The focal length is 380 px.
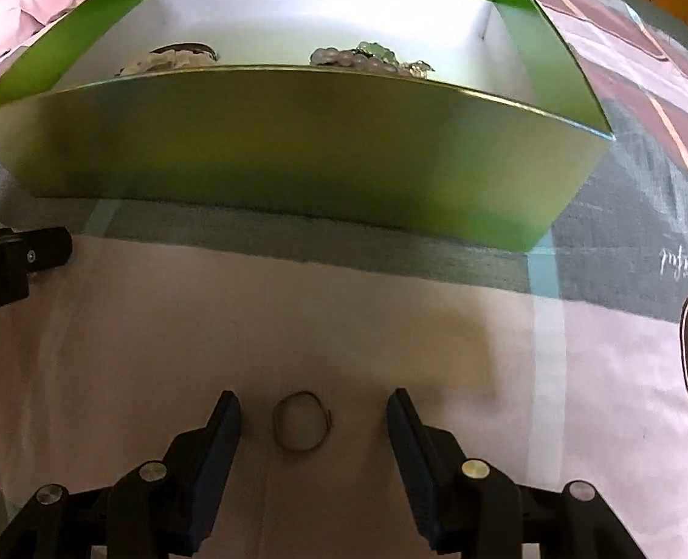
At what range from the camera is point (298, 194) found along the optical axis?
5.58 inches

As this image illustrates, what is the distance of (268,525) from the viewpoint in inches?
4.01

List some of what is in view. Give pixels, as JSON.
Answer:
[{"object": "thin dark ring", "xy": [301, 421]}]

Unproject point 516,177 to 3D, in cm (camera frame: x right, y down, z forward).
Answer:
(5.7, -3.4, 11.2)

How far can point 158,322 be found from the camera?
0.434ft

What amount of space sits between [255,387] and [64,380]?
0.277 feet

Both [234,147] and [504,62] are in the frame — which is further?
[504,62]

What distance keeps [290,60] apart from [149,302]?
0.569ft

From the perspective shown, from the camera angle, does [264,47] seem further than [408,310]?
Yes

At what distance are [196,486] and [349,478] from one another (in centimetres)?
5.8

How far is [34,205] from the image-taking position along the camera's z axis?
0.526 feet

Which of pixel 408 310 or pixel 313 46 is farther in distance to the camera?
pixel 313 46

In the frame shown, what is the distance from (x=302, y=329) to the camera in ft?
0.438

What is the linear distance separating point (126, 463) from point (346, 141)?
0.136 metres

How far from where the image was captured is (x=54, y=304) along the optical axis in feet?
0.439

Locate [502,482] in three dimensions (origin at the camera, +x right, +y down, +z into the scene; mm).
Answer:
(36, 44, 69)

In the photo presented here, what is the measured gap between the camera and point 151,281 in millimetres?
140

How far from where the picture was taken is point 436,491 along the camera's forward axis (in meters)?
0.070
